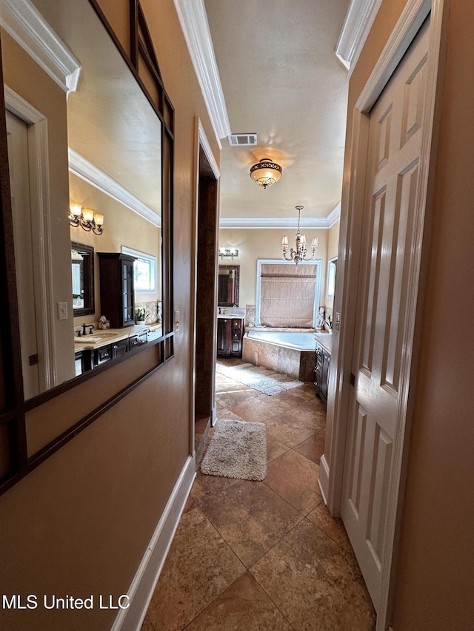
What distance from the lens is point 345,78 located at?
5.57 feet

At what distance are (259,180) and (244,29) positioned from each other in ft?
5.12

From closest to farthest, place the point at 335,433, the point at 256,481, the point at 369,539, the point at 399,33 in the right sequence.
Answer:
the point at 399,33 → the point at 369,539 → the point at 335,433 → the point at 256,481

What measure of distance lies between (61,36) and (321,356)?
127 inches

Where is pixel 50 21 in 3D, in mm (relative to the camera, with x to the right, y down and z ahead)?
(-410, -647, 532)

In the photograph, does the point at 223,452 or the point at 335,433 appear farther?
the point at 223,452

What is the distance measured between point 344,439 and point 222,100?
2.62 metres

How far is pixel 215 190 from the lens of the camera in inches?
90.0

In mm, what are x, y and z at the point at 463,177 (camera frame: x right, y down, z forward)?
(616, -375, 659)

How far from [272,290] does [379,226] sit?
423 centimetres

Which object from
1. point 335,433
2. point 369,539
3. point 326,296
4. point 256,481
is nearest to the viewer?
point 369,539

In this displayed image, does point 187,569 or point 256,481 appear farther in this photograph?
point 256,481

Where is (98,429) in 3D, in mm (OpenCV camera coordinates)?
(-435, 359, 761)

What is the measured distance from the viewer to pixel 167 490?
136 cm

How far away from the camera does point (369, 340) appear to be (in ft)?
4.01

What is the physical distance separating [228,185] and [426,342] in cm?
346

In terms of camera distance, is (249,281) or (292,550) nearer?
(292,550)

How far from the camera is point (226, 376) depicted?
13.3ft

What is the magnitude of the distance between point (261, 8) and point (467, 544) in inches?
93.7

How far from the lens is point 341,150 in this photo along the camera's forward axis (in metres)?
2.54

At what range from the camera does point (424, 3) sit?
81cm

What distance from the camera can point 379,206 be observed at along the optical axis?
3.95 ft

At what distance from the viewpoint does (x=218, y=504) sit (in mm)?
1620
